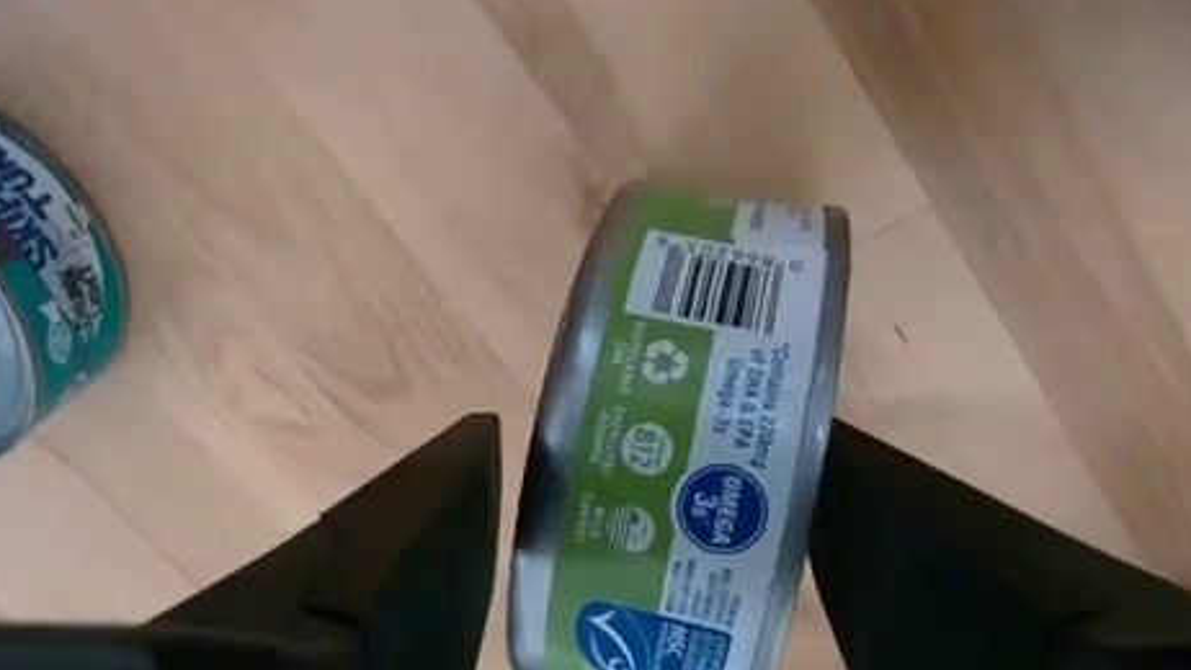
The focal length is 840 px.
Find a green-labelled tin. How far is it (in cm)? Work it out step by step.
Location: (692, 454)
Edge pixels: (534, 433), (818, 487)
Size in pixels = sqrt((818 - 534)^2 + (487 - 433)^2) = 289 px
True size ≈ 3.1 cm
Depth = focal length * true size / size in pixels = 840 * 3.1 / 289 = 9.0 cm
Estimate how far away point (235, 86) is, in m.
0.172
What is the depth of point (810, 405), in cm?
8.9
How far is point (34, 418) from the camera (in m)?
0.199
